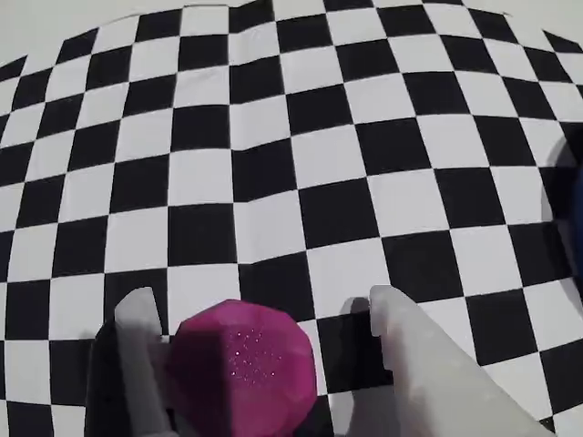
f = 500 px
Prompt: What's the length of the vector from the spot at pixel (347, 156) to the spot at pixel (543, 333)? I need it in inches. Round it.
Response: approx 3in

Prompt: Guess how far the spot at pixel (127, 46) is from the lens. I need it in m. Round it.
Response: The depth is 0.18m.

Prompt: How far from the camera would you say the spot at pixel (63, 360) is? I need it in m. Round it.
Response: 0.12m or so.

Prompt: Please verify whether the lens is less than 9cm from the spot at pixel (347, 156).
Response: no

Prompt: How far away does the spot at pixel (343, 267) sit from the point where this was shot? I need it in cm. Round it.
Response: Roughly 13cm from the viewpoint.

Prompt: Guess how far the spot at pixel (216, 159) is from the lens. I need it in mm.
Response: Its depth is about 154mm.

